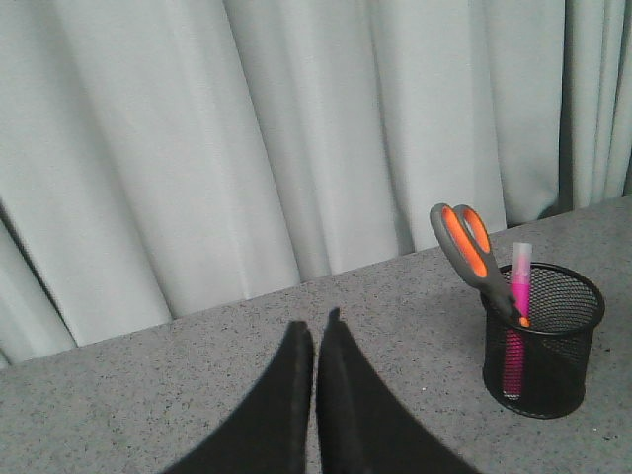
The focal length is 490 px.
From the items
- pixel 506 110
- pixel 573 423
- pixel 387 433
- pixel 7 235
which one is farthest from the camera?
pixel 506 110

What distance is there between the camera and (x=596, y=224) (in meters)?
0.621

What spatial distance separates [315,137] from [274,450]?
0.470 metres

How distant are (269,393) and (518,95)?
60.8cm

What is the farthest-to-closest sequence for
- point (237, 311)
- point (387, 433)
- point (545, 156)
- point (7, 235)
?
point (545, 156) > point (237, 311) > point (7, 235) > point (387, 433)

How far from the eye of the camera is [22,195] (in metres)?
0.460

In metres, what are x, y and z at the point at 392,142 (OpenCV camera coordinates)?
(0.090, -0.088, 0.576)

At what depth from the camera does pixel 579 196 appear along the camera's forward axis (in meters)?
0.676

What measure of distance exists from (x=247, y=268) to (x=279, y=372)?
1.590ft

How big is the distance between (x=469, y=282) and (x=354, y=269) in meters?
0.251

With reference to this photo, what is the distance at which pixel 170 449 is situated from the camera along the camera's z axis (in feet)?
1.393

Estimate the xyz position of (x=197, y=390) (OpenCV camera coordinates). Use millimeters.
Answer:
(-116, 169, 478)

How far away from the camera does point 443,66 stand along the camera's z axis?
0.515 m

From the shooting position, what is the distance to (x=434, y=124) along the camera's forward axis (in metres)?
0.548

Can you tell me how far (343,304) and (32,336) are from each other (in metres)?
0.344

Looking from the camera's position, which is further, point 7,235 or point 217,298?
point 217,298

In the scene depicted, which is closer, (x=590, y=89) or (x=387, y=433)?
(x=387, y=433)

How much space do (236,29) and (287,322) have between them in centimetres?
31.1

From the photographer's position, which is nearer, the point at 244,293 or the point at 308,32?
the point at 308,32

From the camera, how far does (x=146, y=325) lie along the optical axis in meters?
0.568

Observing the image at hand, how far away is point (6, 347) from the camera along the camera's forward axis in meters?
0.545

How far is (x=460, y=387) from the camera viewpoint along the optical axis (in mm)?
437

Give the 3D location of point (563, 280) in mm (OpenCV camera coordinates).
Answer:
(204, 52, 405)
